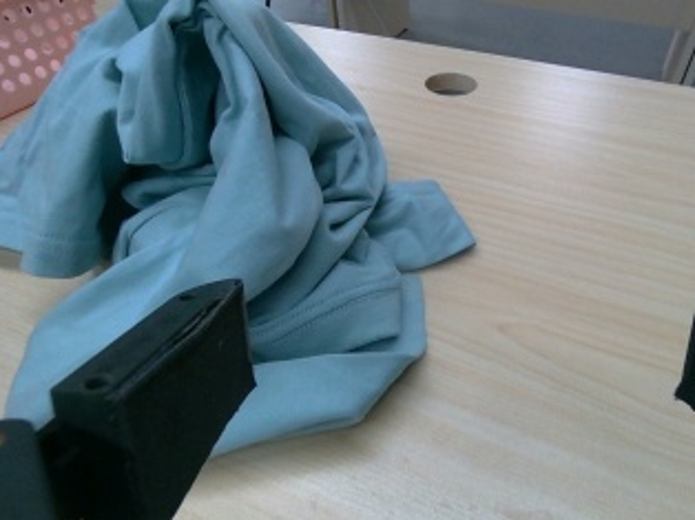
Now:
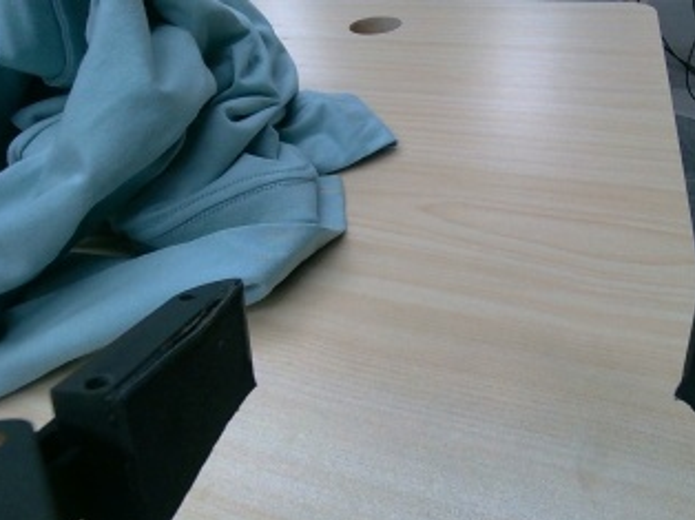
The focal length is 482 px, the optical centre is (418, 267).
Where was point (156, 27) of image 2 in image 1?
[276, 142]
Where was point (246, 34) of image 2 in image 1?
[351, 139]
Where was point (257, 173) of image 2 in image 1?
[351, 286]
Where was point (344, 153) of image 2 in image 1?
[425, 253]
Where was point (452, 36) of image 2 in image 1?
[528, 110]
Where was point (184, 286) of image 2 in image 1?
[286, 412]
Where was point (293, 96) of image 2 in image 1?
[383, 189]
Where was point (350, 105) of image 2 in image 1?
[433, 198]
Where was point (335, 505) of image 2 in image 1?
out of view
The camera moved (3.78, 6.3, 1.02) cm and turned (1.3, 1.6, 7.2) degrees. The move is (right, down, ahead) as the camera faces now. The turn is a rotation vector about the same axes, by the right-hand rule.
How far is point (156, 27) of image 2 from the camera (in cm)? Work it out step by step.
Match in image 1: (276, 142)
Lens distortion: small
Corrected for the turn = (276, 142) rotated by (-1.3, -1.6, -7.2) degrees = (248, 172)
Shift in y = 172 - 27 = 145 px
Pixels from centre = 172 - 267 = -95 px
Depth = (focal length * move down - pixels from centre * move ahead) / shift = (482 * 6.3 - (-95) * 1.02) / 145 = (3036.6 - (-96.9)) / 145 = 3133.5 / 145 = 21.6 cm
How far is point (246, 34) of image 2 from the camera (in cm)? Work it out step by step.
Match in image 1: (351, 139)
Lens distortion: small
Corrected for the turn = (351, 139) rotated by (-1.3, -1.6, -7.2) degrees = (323, 160)
Shift in y = 160 - 34 = 126 px
Pixels from centre = 160 - 267 = -107 px
Depth = (focal length * move down - pixels from centre * move ahead) / shift = (482 * 6.3 - (-107) * 1.02) / 126 = (3036.6 - (-109.14)) / 126 = 3145.74 / 126 = 25.0 cm
